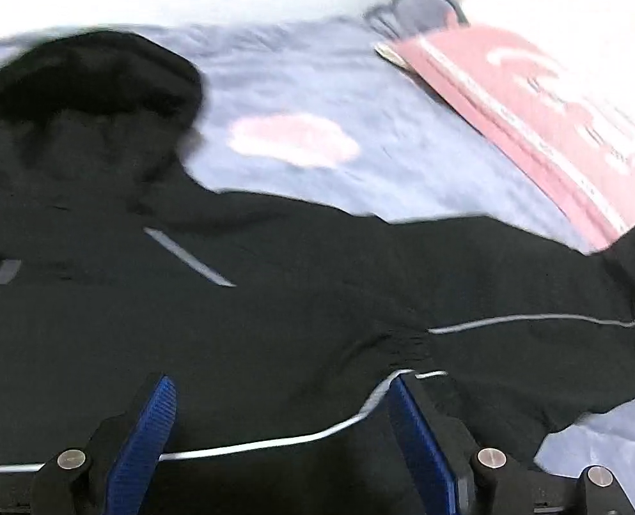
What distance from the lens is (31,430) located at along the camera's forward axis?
161mm

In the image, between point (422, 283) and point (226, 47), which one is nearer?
point (422, 283)

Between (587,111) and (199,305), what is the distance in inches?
26.82

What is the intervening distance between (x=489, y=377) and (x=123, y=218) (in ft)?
0.956

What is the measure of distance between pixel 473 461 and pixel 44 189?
339 millimetres

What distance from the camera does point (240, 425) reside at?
0.653 feet

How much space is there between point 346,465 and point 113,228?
0.235 m

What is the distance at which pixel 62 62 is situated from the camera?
0.315 meters

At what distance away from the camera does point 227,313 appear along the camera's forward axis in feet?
0.829

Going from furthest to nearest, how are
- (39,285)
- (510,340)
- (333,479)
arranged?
(510,340)
(39,285)
(333,479)

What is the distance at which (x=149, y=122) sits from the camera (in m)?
0.379

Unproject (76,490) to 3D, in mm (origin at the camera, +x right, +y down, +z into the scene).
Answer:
(-47, 46, 57)

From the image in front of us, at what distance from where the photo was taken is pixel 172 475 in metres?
0.163

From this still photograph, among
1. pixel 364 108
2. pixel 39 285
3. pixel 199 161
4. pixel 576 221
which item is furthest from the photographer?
pixel 364 108

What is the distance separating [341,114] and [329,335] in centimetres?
39.3

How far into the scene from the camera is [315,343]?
24.9 centimetres

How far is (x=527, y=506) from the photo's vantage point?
0.187ft

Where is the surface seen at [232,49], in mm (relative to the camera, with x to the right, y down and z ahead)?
(-151, -390, 654)

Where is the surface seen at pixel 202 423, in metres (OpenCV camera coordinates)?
(-0.061, 0.089, 0.194)

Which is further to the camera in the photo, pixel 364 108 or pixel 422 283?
pixel 364 108

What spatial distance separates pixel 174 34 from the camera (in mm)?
646

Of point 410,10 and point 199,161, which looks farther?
point 410,10

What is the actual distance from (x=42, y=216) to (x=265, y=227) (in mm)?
184
